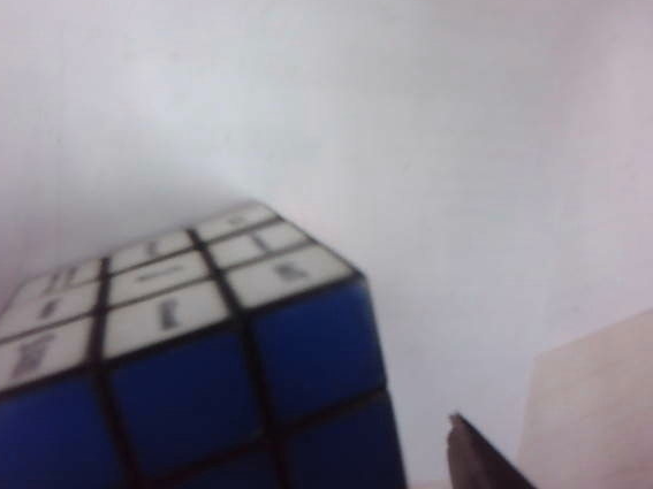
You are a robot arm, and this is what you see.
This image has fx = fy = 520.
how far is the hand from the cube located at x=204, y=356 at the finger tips 1.3 inches.
